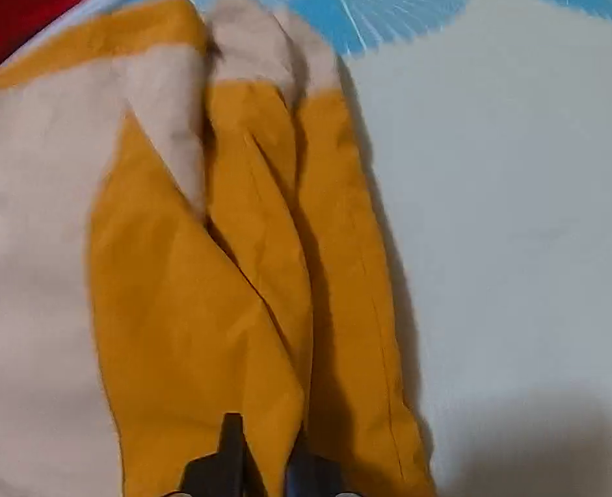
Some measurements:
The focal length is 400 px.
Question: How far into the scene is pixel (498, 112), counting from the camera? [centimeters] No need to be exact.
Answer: 21 centimeters or so.

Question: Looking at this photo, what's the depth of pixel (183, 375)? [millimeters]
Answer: The camera is 133 millimeters from pixel (183, 375).

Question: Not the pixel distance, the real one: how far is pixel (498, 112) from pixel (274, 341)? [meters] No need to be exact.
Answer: Roughly 0.19 meters in a straight line.

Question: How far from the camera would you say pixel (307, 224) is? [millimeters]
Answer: 173 millimeters or so.

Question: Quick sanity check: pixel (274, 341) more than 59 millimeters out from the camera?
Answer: Yep.

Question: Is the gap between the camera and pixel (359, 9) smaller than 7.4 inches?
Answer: Nope.

